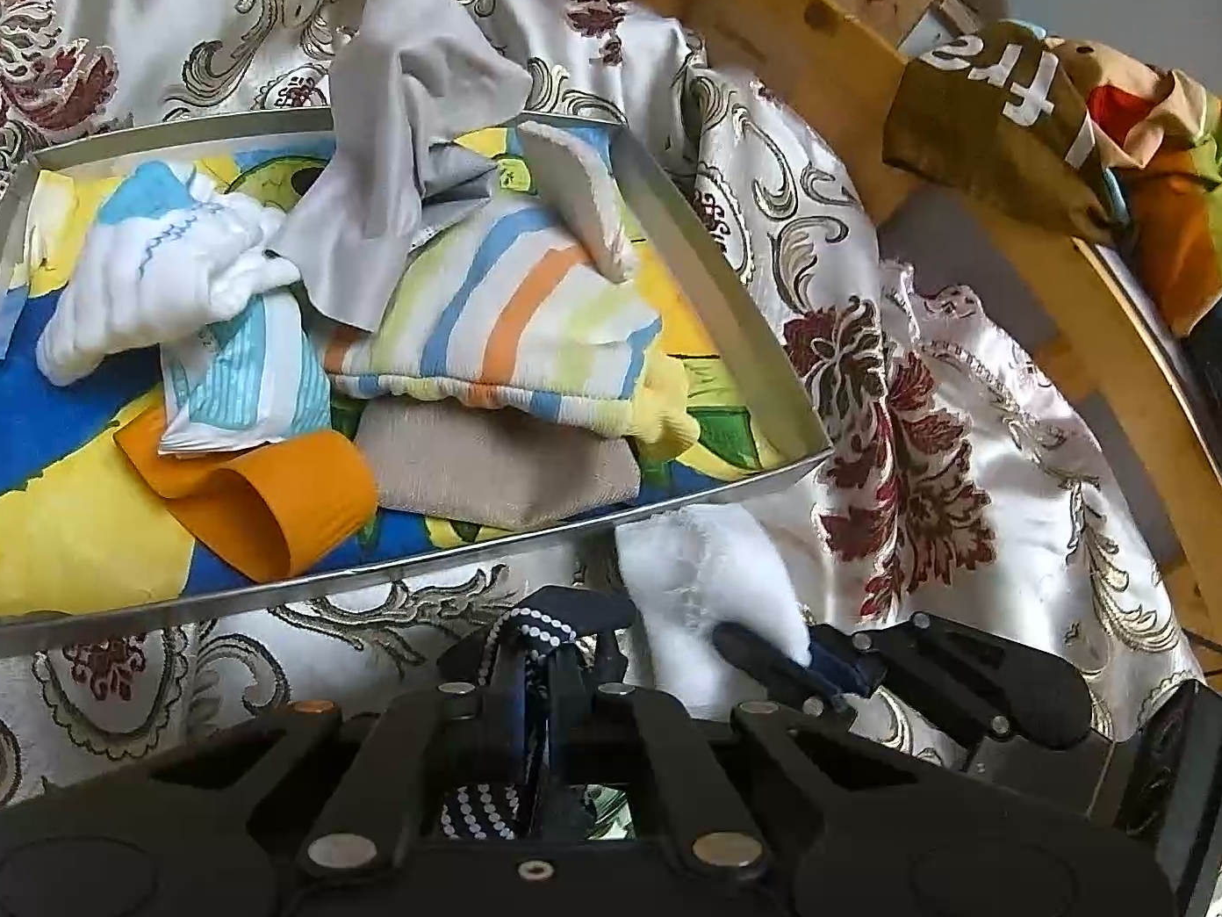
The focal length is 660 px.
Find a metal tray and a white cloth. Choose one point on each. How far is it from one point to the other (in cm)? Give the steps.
Metal tray: pixel (745, 340), depth: about 31.4 cm
White cloth: pixel (696, 566), depth: about 22.9 cm
Difference in the image plane: about 11.5 cm
Depth difference = 31.4 - 22.9 = 8.5 cm
Total distance = sqrt(difference in the image plane^2 + depth difference^2) = sqrt(11.5^2 + 8.5^2) = 14.3 cm
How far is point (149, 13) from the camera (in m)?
0.236
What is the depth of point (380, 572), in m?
0.202
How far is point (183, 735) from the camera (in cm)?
18.1
